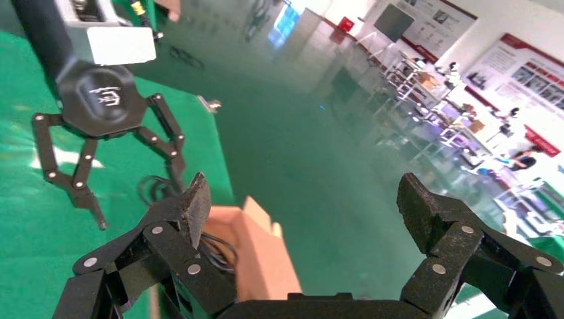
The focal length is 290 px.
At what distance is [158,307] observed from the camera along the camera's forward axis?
43.2cm

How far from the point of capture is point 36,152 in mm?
492

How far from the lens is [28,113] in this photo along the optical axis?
21.13 inches

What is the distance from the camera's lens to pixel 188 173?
686 millimetres

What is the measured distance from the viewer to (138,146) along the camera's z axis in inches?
24.64

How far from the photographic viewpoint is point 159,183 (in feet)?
1.93

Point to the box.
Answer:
[256, 252]
